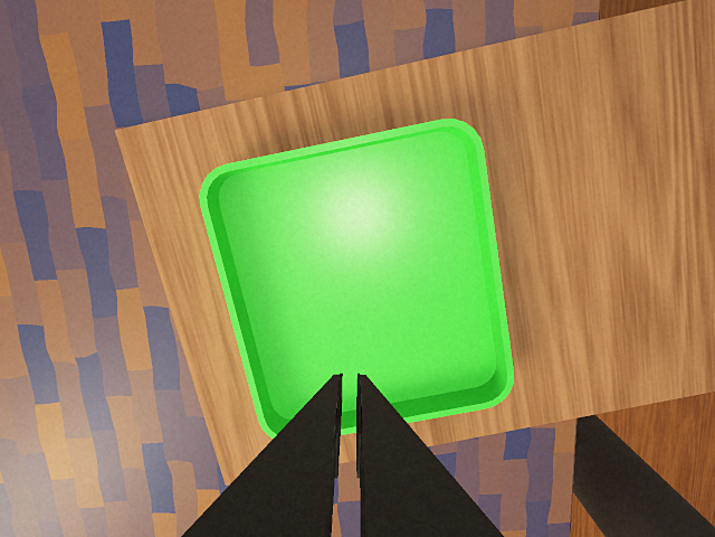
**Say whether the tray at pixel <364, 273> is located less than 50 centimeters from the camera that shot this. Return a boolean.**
true

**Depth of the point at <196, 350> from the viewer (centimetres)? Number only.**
30.3

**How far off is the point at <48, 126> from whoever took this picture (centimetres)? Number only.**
27.5

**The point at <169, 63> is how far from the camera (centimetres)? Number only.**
26.7

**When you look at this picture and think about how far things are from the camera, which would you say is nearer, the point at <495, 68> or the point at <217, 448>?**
point at <495, 68>

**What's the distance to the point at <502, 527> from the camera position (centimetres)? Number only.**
33.6

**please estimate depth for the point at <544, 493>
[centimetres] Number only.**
33.0

